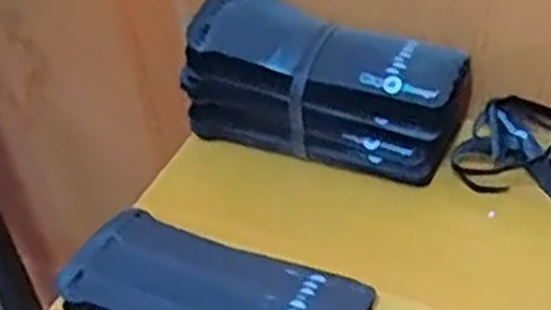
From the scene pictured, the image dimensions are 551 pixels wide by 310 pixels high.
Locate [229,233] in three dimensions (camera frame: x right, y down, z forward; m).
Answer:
(-0.034, 0.059, 0.645)

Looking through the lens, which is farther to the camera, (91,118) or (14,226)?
(14,226)

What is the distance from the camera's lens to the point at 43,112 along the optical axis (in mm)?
918

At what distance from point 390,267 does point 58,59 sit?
43.9 cm

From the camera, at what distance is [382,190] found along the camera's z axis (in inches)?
25.37

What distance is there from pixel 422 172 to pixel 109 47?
1.186 ft

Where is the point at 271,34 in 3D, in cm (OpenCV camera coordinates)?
(-0.3, -9.0, 64.4)

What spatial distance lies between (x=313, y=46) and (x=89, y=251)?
0.718ft

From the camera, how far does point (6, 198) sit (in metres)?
0.998

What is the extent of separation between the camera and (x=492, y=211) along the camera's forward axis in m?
0.611

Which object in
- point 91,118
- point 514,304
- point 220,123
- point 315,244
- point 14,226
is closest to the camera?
point 514,304

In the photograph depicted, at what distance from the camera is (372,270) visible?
616 mm

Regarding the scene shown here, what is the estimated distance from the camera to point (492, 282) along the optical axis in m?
0.582

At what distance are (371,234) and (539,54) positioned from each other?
0.190 metres

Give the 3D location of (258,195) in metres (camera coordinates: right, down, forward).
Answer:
(-0.013, 0.032, 0.662)

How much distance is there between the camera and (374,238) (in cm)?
62.6

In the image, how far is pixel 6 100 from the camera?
93.4 centimetres

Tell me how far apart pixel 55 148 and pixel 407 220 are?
0.462 meters

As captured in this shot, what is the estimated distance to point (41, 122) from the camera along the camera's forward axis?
92.6 cm

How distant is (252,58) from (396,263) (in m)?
0.185

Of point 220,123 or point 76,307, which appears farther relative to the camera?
point 220,123

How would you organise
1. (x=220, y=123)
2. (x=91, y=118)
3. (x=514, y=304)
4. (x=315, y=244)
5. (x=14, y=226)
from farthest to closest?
(x=14, y=226), (x=91, y=118), (x=220, y=123), (x=315, y=244), (x=514, y=304)
